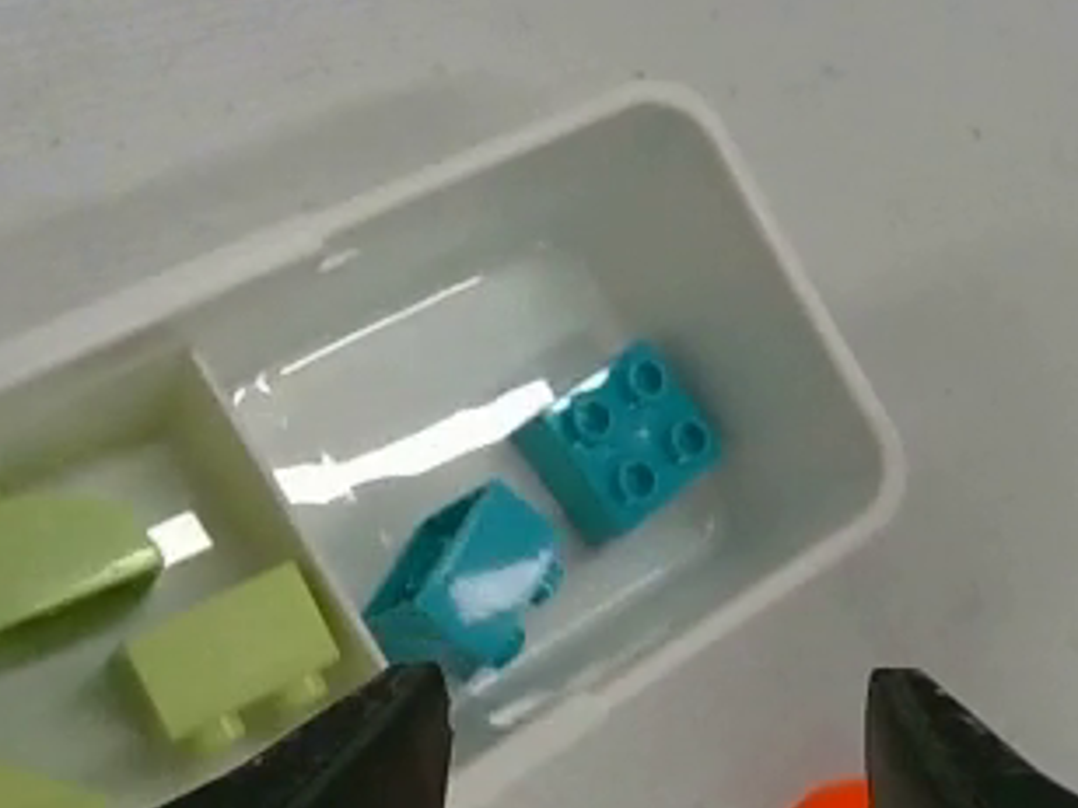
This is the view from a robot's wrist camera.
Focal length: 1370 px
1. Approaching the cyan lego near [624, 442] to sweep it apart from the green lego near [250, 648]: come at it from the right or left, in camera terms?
Left
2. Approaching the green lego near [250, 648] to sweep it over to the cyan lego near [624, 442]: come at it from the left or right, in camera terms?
Left
